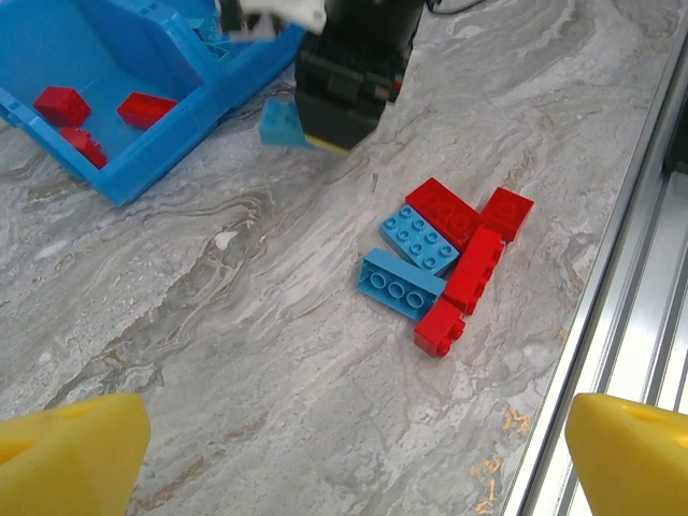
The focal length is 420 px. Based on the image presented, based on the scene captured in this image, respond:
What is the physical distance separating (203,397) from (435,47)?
43.3 cm

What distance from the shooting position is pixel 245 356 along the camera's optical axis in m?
0.331

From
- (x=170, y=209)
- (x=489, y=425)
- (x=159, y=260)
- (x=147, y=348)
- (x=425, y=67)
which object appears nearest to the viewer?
(x=489, y=425)

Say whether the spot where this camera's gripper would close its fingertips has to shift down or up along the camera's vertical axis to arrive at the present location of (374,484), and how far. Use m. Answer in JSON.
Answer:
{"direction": "down", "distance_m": 0.114}

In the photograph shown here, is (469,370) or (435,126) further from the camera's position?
(435,126)

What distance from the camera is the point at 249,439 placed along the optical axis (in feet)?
0.987

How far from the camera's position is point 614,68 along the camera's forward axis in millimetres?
425

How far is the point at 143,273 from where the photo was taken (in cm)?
38.3

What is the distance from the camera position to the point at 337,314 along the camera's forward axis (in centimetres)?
33.8

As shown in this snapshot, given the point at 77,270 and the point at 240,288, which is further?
the point at 77,270

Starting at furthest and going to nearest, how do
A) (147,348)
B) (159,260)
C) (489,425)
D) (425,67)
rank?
(425,67) → (159,260) → (147,348) → (489,425)

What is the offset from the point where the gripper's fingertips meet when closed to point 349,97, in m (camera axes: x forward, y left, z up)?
(0.164, 0.001, 0.134)

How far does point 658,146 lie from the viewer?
1.233 feet

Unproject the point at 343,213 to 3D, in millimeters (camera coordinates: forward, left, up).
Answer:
(384, 5, 41)

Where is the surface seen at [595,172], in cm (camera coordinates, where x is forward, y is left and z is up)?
(36.9, -21.7, 7.6)

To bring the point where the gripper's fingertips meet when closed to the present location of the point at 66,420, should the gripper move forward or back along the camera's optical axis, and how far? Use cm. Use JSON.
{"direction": "back", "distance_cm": 1.7}

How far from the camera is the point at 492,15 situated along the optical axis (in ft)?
1.608

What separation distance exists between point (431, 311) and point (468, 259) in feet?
0.162

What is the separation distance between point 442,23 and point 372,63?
1.006 feet

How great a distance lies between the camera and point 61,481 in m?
0.069

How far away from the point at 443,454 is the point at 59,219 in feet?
1.396

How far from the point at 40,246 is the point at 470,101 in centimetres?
45.6

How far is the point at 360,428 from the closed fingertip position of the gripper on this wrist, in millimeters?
218

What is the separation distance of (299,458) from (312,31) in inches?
10.99

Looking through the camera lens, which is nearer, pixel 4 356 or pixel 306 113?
pixel 306 113

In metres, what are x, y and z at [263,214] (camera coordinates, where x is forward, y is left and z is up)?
(0.396, 0.080, 0.041)

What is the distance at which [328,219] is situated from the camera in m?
0.383
